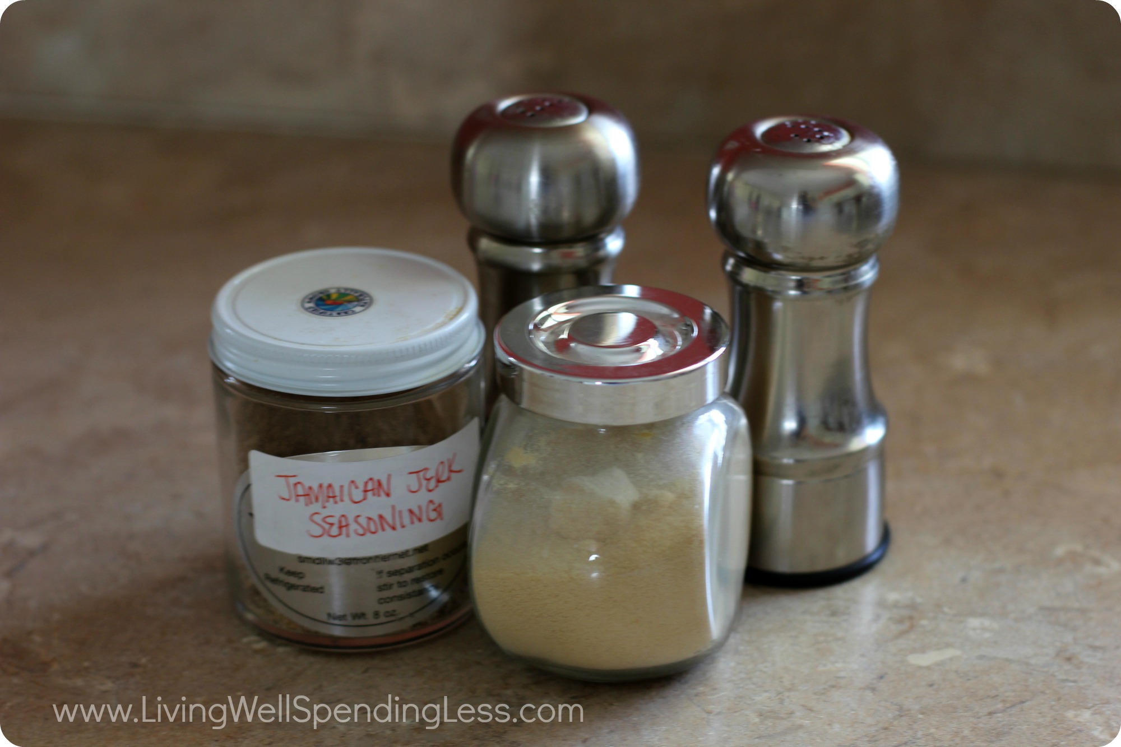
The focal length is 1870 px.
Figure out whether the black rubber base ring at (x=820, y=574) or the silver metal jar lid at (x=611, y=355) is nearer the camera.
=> The nearer to the camera, of the silver metal jar lid at (x=611, y=355) and the black rubber base ring at (x=820, y=574), is the silver metal jar lid.
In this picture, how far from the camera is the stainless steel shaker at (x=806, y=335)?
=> The z-distance from the camera to the stainless steel shaker at (x=806, y=335) is 21.0 in.
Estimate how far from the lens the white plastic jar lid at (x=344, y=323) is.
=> Looking through the camera, the white plastic jar lid at (x=344, y=323) is about 20.2 in away.
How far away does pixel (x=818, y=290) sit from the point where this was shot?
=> In camera coordinates, pixel (x=818, y=290) has a depth of 20.7 in.
